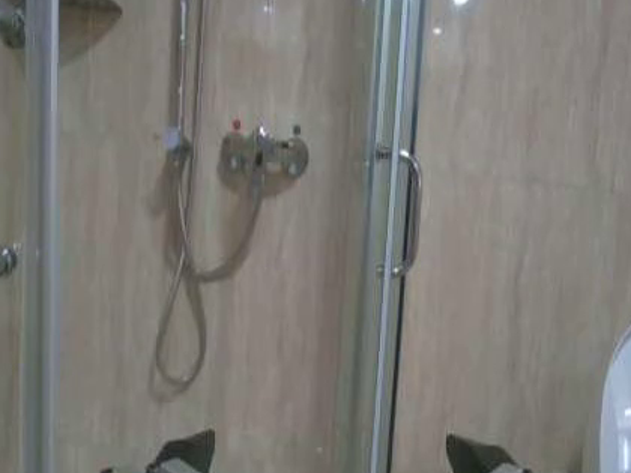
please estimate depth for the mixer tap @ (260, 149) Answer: 44.1 inches
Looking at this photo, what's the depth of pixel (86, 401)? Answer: 45.2 inches
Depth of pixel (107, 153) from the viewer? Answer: 45.8 inches
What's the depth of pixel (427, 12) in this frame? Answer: 47.7 inches
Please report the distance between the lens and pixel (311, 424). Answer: 46.6 inches
